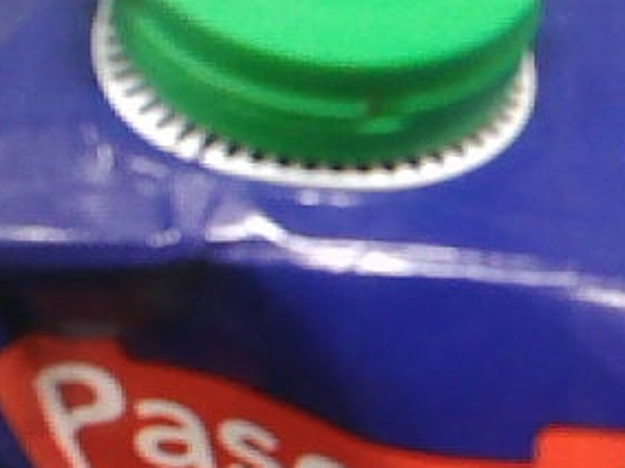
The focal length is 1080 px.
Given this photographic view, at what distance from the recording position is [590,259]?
0.060m

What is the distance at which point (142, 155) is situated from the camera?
65 millimetres

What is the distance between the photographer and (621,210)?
62mm

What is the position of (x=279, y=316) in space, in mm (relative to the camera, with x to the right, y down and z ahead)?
(-2, 5, 62)

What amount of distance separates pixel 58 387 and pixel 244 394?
13mm

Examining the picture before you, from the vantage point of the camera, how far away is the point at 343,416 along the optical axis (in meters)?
0.066

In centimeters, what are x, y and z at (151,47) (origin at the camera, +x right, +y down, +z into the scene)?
(-0.9, -1.1, 6.4)

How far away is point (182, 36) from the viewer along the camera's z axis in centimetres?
6.2

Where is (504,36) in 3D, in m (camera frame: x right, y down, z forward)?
(0.011, -0.011, 0.061)

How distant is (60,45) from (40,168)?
0.010 m

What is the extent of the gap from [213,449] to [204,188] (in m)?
0.020

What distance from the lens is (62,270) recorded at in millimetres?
63

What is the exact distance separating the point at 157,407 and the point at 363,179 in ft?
0.070

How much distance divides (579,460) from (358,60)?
0.027 metres

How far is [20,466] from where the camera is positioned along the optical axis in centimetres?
7.6

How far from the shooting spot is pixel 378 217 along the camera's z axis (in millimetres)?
62

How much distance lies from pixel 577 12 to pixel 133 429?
41 mm

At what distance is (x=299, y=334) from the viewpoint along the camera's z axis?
0.206 feet
